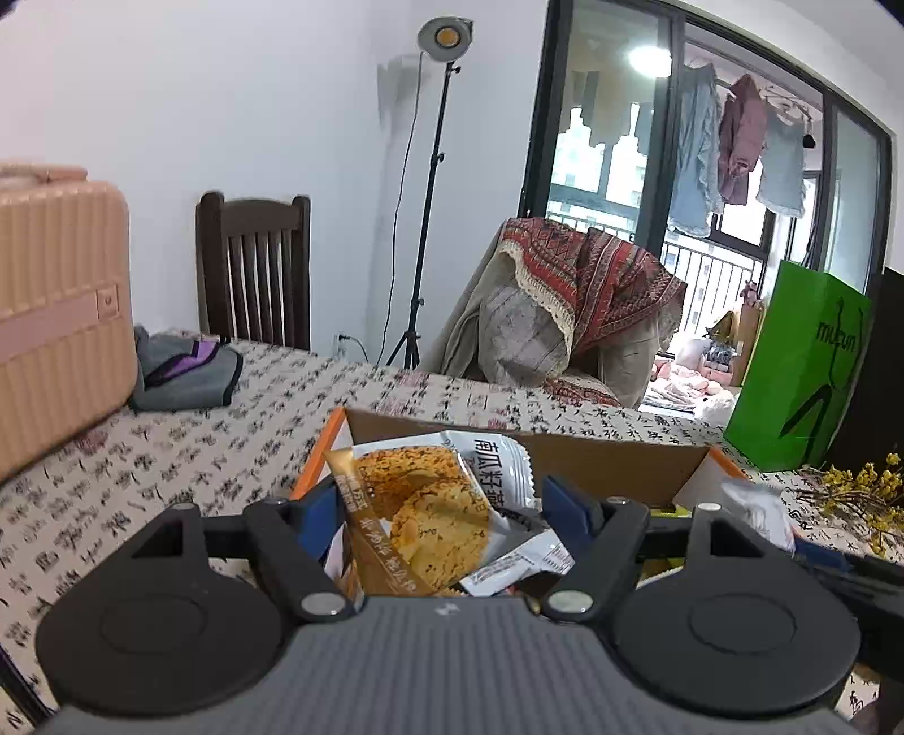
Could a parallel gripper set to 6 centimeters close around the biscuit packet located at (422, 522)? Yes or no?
Yes
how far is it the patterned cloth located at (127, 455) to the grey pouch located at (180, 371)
15.5 centimeters
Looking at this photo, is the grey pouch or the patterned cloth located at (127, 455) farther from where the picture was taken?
The grey pouch
